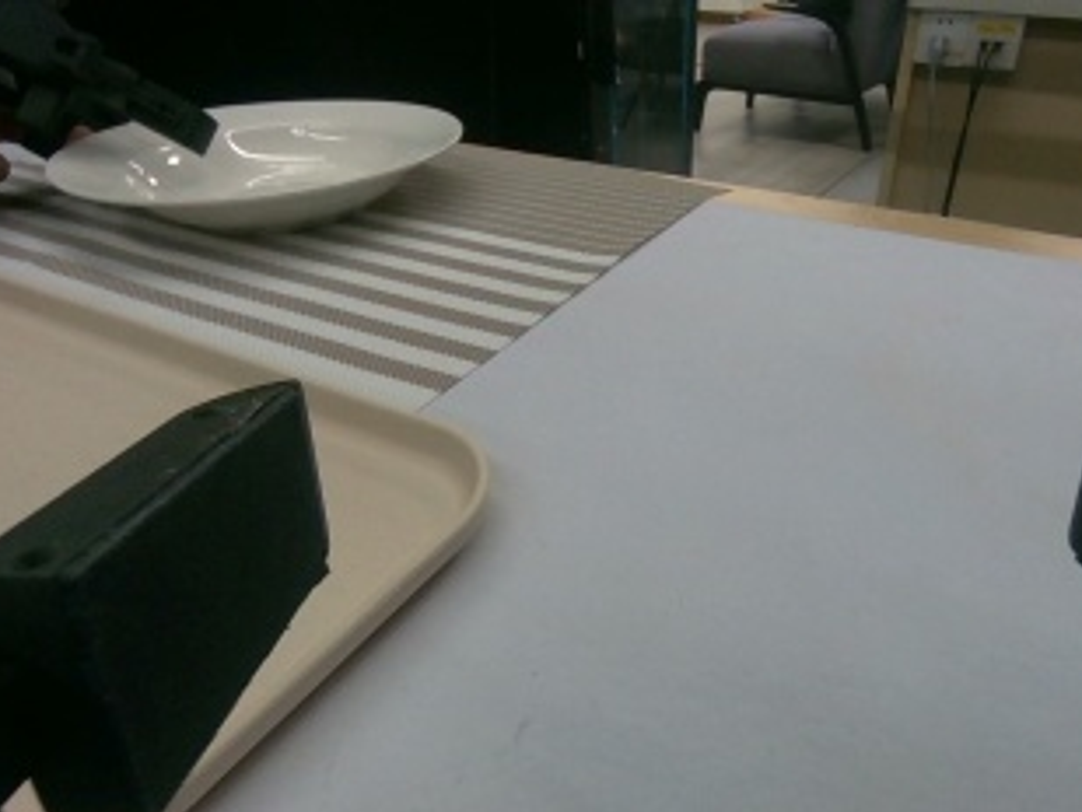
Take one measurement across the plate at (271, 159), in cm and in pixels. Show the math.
Real size ≈ 18.7 cm
Edge pixels: (47, 175), (428, 159)
Size in pixels = √((428 - 47)² + (175 - 159)²) = 381 px
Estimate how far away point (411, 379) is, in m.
0.279
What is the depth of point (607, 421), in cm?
25.8
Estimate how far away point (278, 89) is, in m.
1.140
